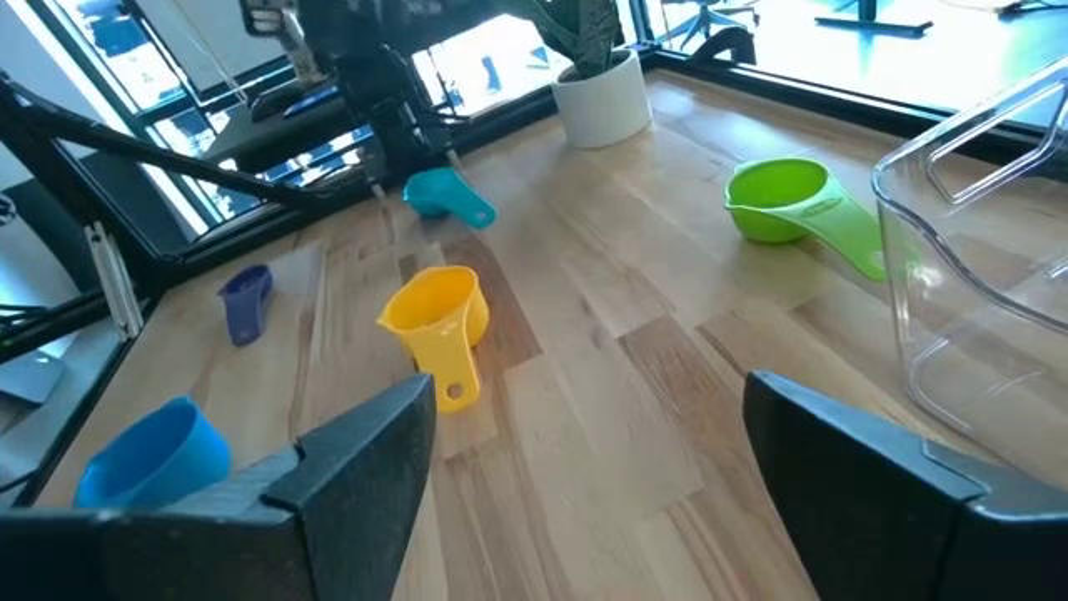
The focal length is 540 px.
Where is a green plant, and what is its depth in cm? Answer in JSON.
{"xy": [576, 24], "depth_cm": 52.4}
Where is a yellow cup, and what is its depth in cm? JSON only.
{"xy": [443, 286], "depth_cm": 39.8}
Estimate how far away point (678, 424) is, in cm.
27.8
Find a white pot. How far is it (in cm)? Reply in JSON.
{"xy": [603, 102], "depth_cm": 56.5}
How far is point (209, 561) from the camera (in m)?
0.044
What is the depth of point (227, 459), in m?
0.365
